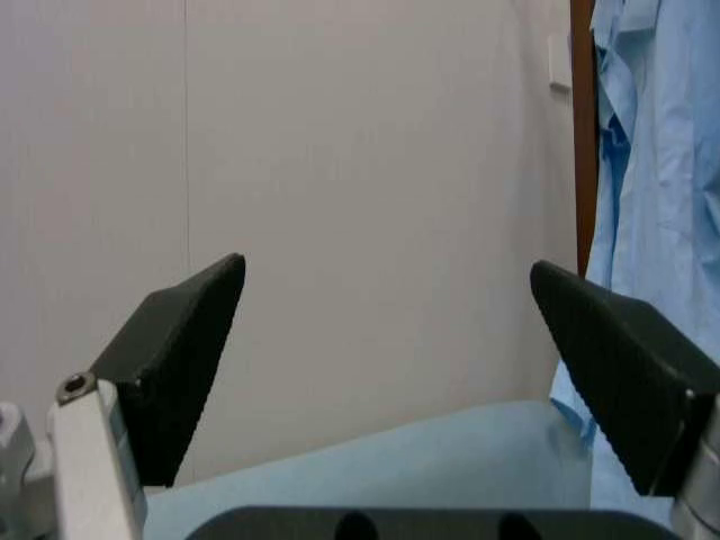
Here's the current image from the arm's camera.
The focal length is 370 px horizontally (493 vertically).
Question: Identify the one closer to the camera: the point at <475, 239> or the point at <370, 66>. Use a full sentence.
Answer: Between the point at <475, 239> and the point at <370, 66>, the lens is nearest to the point at <370, 66>.

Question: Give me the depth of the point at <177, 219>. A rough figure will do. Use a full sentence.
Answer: From the viewpoint of this photo, the point at <177, 219> is 0.47 meters away.

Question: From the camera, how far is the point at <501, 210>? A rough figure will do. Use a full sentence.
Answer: From the viewpoint of this photo, the point at <501, 210> is 0.76 meters away.

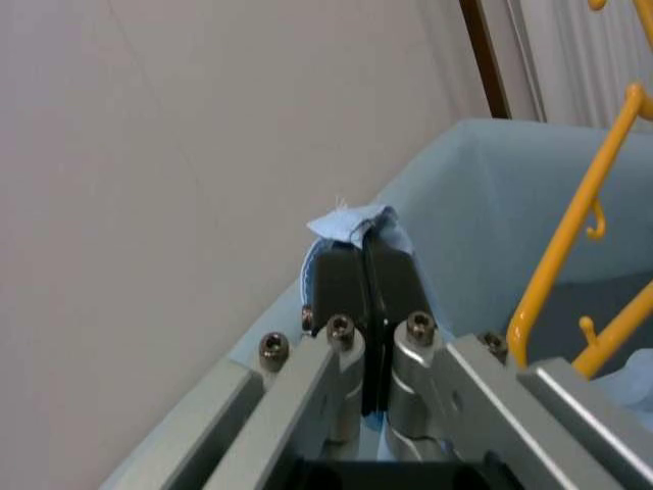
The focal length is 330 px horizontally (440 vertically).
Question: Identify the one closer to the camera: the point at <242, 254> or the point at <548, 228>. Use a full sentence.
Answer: Between the point at <242, 254> and the point at <548, 228>, the lens is nearest to the point at <242, 254>.

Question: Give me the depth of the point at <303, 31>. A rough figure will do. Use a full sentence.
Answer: From the viewpoint of this photo, the point at <303, 31> is 0.71 meters away.

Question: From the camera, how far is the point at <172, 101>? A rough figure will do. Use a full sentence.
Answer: From the viewpoint of this photo, the point at <172, 101> is 0.57 meters away.

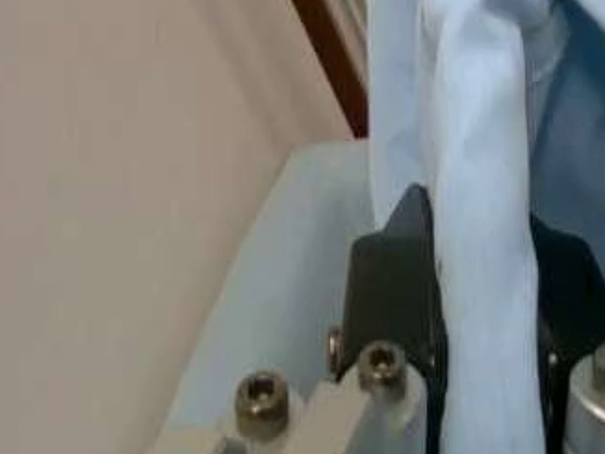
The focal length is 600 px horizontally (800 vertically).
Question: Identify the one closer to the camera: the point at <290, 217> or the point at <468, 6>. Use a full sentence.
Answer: Between the point at <290, 217> and the point at <468, 6>, the lens is nearest to the point at <468, 6>.

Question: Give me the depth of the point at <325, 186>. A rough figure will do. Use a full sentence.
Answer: From the viewpoint of this photo, the point at <325, 186> is 0.73 meters away.

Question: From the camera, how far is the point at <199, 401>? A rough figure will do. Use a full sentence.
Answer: From the viewpoint of this photo, the point at <199, 401> is 0.58 meters away.

